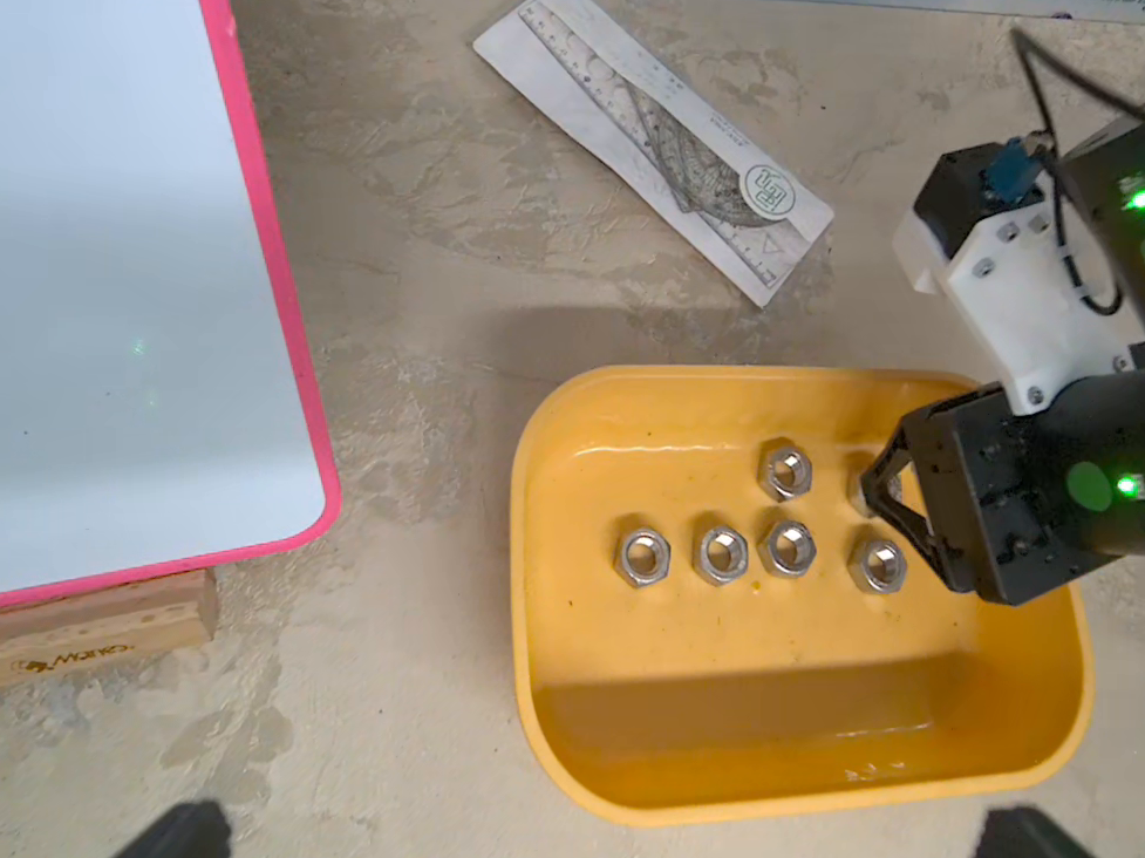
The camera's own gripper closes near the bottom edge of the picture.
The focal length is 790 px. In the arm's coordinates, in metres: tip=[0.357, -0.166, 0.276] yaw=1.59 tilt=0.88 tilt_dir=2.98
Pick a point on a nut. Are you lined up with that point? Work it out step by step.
Nut: pixel (643, 552)
Spot straight below the gripper: (486, 774)
Gap right in the image ≈ 0.066 m
Gap up in the image ≈ 0.088 m
Image right, in the arm's axes = (cos(yaw), sin(yaw)) = (cos(1.59), sin(1.59)) = (-0.019, 1.000)
Image up, in the arm's axes = (-sin(yaw), cos(yaw)) = (-1.000, -0.019)
Move = gap right · image right + gap up · image up = 0.066 · (-0.019, 1.000) + 0.088 · (-1.000, -0.019) = (-0.089, 0.064) m
New position = tip + move = (0.357, -0.166) + (-0.089, 0.064) = (0.268, -0.102) m
Length of the move = √((-0.089)² + 0.064²) = 0.110 m
Lined up (within 0.02 m)? 0.110 ≥ 0.02, so no
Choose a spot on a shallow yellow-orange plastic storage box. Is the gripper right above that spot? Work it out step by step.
Shallow yellow-orange plastic storage box: pixel (769, 694)
Spot straight below the gripper: (486, 774)
Gap right in the image ≈ 0.125 m
Gap up in the image ≈ 0.031 m
Image right, in the arm's axes = (cos(yaw), sin(yaw)) = (cos(1.59), sin(1.59)) = (-0.019, 1.000)
Image up, in the arm's axes = (-sin(yaw), cos(yaw)) = (-1.000, -0.019)
Move = gap right · image right + gap up · image up = 0.125 · (-0.019, 1.000) + 0.031 · (-1.000, -0.019) = (-0.033, 0.124) m
New position = tip + move = (0.357, -0.166) + (-0.033, 0.124) = (0.324, -0.042) m
Length of the move = √((-0.033)² + 0.124²) = 0.128 m
Lined up (within 0.02 m)? 0.128 ≥ 0.02, so no
